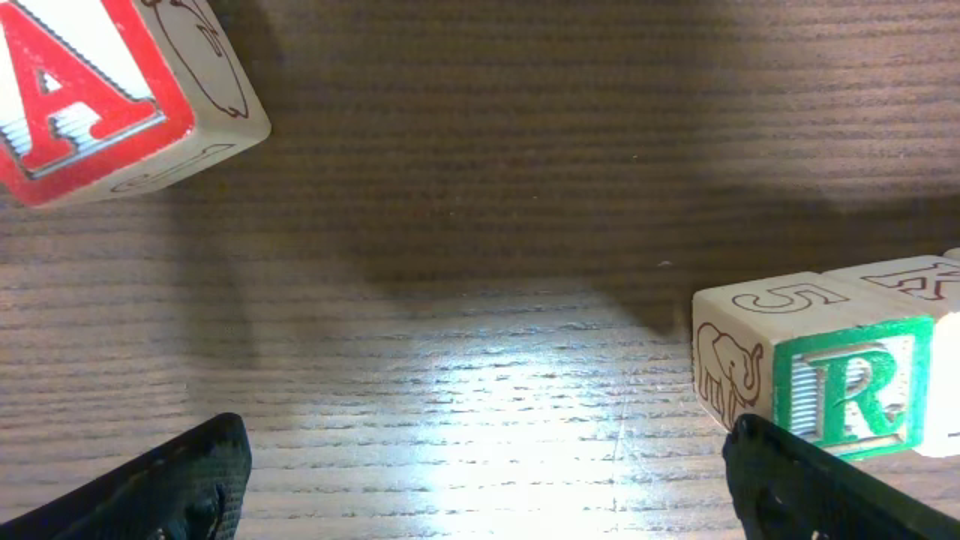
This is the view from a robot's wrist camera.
Would a move to the left bring the gripper in line with the cube at x=89, y=92?
Answer: Yep
